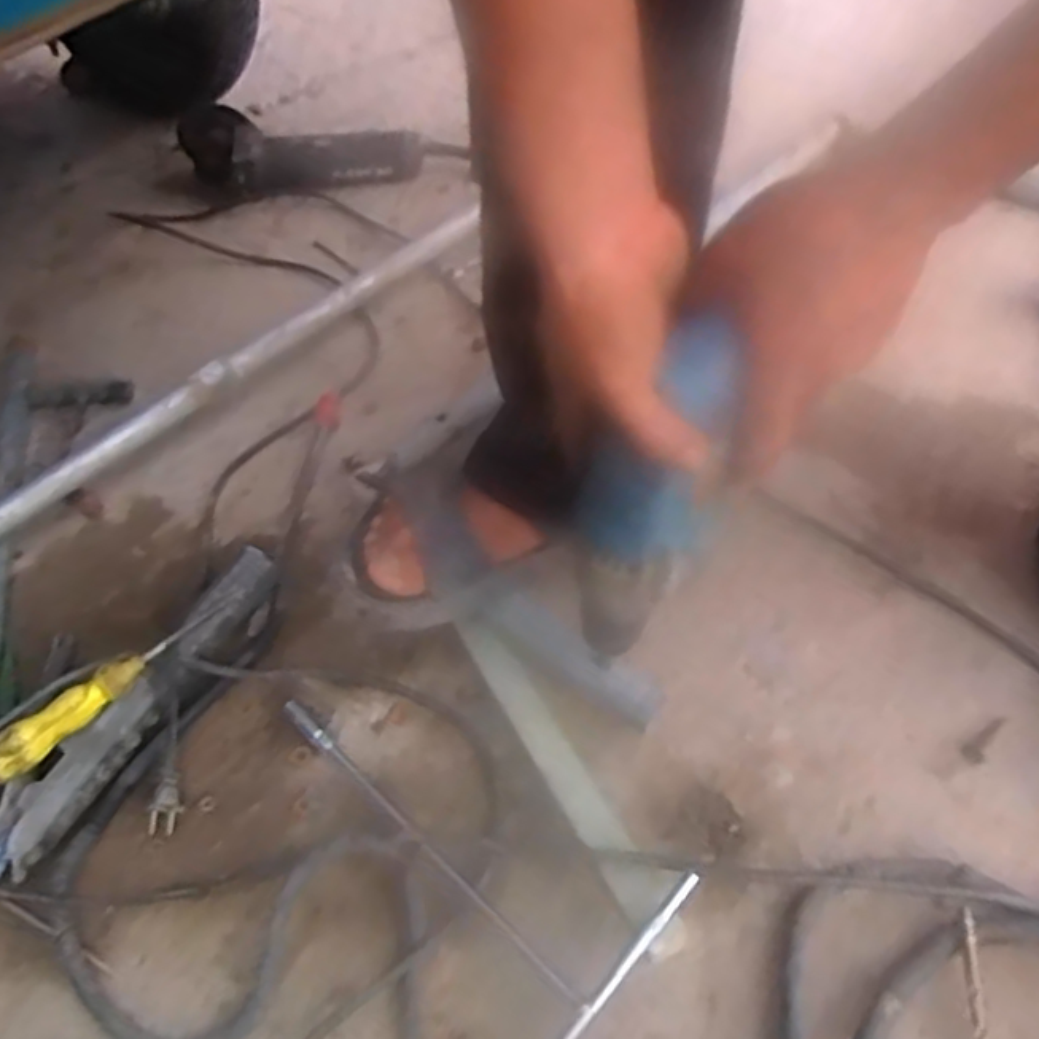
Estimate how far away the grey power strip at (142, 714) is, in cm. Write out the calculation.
Endpoints: (272, 563), (6, 854)
Real size ≈ 28.0 cm
Size in pixels = √((272 - 6)² + (854 - 563)²) = 394 px
Focal length ≈ 940 px
Depth = focal length × real size / size in pixels = 940 × 28.0 / 394 = 66.8 cm
